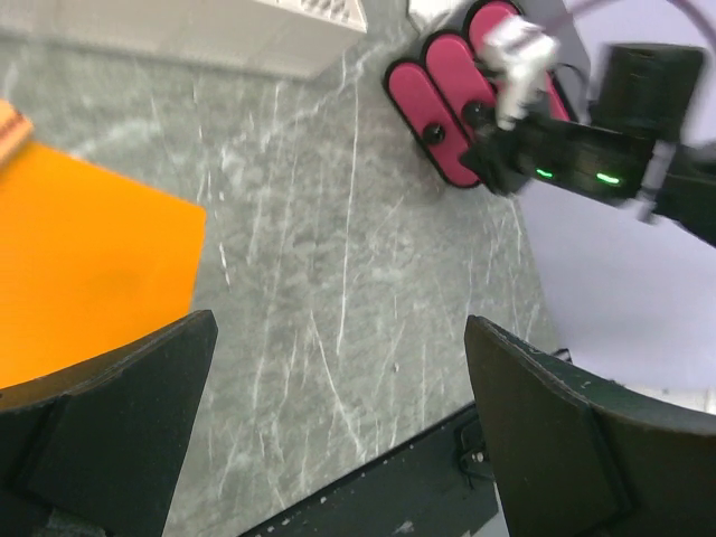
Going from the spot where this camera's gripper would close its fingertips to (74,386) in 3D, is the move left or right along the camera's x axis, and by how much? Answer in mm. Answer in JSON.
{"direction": "left", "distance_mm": 48}

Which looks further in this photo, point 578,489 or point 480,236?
point 480,236

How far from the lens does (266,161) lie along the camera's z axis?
40.2 centimetres

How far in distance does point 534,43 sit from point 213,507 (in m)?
0.422

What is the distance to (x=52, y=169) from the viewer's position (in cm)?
27.7

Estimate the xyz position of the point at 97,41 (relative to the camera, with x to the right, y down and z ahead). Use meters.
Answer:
(-0.185, -0.165, 0.311)

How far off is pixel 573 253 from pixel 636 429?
0.772 meters

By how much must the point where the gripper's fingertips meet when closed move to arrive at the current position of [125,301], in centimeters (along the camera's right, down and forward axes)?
(-14.8, 0.2, 14.1)

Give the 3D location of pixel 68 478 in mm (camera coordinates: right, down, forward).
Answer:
(-50, 36, 75)

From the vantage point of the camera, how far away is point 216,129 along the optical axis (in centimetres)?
37.2

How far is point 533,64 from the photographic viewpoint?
0.344 metres

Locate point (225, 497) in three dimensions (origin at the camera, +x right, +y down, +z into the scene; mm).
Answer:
(-93, 161, 309)

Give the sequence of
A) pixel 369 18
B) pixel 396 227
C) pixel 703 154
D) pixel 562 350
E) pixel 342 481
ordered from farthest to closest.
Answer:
pixel 562 350, pixel 369 18, pixel 396 227, pixel 342 481, pixel 703 154

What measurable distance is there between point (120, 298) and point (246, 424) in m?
0.131

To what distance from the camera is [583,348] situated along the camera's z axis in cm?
76.3

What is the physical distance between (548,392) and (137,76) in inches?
14.43

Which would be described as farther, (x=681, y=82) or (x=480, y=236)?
(x=480, y=236)

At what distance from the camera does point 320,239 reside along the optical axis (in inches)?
16.84

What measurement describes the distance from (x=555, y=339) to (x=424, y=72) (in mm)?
509

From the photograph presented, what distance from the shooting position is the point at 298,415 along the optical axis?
366 millimetres

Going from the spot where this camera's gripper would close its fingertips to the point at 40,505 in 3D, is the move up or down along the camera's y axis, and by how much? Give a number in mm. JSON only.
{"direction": "down", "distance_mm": 20}

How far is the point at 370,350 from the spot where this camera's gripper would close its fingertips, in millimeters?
300

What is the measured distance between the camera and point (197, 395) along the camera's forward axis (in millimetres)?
134

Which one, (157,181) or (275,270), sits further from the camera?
(275,270)

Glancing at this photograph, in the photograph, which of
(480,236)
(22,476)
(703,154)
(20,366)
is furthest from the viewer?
(480,236)

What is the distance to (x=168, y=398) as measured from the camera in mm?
113

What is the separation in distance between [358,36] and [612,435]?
42.6 cm
